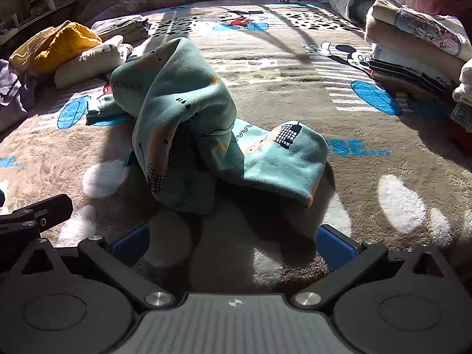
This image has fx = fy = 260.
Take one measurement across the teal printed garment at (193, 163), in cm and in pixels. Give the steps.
Real size ≈ 13.5 cm
Opposite edges: (164, 204), (235, 106)
Apparent size = sqrt((235 - 164)^2 + (204 - 106)^2) = 121 px
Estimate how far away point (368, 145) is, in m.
0.33
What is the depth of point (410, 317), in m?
0.04
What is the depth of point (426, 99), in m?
0.41
